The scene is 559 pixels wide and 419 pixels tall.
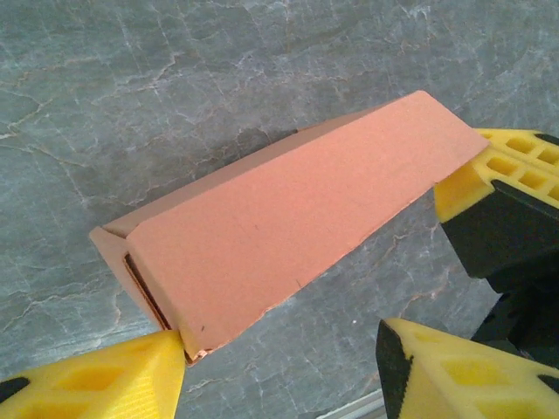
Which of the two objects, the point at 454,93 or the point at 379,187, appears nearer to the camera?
the point at 379,187

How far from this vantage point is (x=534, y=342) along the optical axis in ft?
0.435

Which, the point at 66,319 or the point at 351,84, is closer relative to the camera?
the point at 66,319

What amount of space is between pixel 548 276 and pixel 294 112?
17.4cm

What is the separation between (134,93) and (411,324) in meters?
0.188

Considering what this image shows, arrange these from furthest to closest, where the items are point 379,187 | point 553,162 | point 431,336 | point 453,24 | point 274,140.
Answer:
1. point 453,24
2. point 274,140
3. point 553,162
4. point 379,187
5. point 431,336

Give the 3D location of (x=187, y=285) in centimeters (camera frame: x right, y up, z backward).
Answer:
(-2.2, -1.9, -8.6)

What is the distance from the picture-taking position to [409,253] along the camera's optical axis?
31.2 cm

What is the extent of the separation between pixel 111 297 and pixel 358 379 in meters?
0.221

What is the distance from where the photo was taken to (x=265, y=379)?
0.855 ft

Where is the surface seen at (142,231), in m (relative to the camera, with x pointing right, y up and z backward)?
(-0.035, -0.006, -0.090)

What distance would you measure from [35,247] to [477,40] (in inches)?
15.40

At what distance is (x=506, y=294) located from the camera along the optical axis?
0.166 metres

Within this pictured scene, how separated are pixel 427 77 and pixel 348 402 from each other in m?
0.294

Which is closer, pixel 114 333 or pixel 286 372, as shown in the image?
pixel 114 333

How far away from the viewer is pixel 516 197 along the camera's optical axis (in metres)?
0.131

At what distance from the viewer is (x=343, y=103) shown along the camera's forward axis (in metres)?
0.262

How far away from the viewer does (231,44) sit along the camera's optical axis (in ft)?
0.719

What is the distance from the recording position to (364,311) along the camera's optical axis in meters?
0.296

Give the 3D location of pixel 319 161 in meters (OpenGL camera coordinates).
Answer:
(0.015, 0.017, -0.119)

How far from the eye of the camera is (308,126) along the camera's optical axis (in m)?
0.251

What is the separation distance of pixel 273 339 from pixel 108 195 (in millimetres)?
155

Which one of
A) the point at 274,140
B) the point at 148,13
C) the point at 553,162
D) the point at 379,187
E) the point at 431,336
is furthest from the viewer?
the point at 274,140
